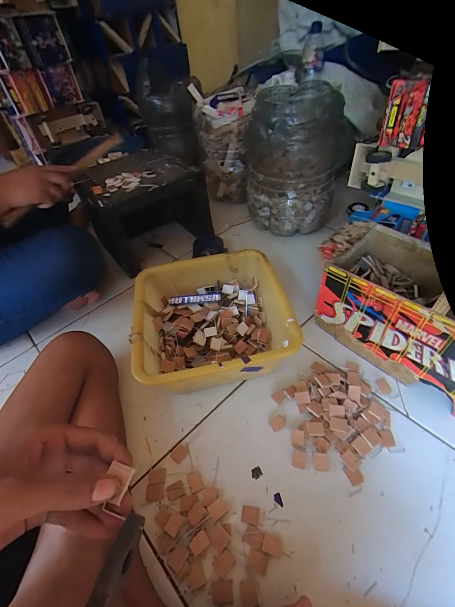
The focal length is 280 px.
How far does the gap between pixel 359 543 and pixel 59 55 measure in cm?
169.7

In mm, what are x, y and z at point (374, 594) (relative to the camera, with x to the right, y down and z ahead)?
(172, 341, 333)

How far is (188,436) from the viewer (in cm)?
47.0

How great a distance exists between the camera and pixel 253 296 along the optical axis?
23.34 inches

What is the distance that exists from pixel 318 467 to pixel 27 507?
372mm

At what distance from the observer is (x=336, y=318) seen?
531 millimetres

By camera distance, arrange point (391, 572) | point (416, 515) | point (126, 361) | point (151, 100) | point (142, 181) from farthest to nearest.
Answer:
point (151, 100) → point (142, 181) → point (126, 361) → point (416, 515) → point (391, 572)

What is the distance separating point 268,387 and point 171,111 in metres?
0.996

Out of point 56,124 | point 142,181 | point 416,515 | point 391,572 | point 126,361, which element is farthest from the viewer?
point 56,124

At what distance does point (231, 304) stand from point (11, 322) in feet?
1.490

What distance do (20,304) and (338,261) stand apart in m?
0.603

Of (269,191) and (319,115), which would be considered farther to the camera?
(269,191)

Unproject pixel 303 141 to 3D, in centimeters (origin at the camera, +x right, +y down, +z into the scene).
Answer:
(16.6, -35.2, 62.0)

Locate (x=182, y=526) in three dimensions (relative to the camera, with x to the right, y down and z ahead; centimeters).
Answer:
(-6.1, 30.0, 38.3)

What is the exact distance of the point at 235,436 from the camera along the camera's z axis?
464 mm

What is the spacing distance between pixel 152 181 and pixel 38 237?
28.9cm

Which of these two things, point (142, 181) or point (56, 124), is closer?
point (142, 181)

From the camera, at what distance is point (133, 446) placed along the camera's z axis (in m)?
0.471

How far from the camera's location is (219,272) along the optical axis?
1.983ft

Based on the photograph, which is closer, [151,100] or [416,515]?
[416,515]

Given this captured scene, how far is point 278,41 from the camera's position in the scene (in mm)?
1073

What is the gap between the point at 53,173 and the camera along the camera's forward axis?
0.553 m

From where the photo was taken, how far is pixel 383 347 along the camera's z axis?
0.486 m
